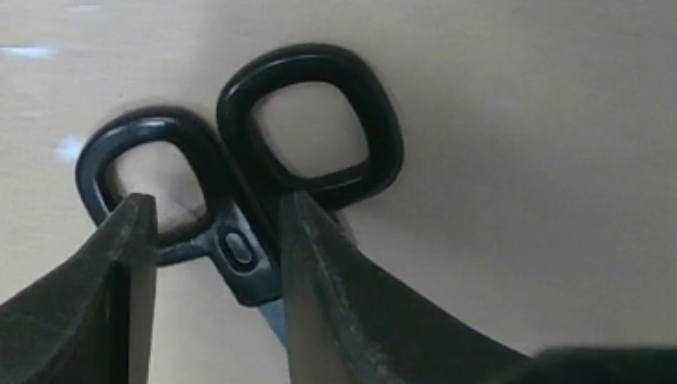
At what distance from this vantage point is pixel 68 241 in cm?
16.6

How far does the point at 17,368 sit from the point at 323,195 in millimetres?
91

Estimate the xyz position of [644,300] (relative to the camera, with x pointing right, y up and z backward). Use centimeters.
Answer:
(5.9, -2.1, -16.6)

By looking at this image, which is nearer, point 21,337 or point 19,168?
point 21,337

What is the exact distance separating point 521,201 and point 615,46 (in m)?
0.033

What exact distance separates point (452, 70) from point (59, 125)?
76 mm

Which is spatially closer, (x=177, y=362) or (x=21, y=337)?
(x=21, y=337)

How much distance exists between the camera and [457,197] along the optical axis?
156 millimetres

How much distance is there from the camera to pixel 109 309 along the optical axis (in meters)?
0.090

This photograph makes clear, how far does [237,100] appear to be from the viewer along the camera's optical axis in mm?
146

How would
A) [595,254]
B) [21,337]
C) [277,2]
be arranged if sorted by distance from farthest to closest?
[595,254], [277,2], [21,337]

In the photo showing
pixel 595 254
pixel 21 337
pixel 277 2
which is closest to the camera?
pixel 21 337

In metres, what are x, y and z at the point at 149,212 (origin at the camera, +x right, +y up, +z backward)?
(-0.032, -0.003, -0.133)

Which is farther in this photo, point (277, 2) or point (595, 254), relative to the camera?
point (595, 254)

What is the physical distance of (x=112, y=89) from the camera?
147 mm

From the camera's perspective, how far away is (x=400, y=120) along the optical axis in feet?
0.488

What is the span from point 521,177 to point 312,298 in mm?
68

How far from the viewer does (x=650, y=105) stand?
0.477 ft

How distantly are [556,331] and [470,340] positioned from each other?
0.305 feet

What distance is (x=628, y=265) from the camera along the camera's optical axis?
0.162 m

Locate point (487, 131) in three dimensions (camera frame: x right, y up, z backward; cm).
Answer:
(2.6, 1.1, -14.9)

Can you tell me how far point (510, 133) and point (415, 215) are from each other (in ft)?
0.079

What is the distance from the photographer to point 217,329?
17.6cm
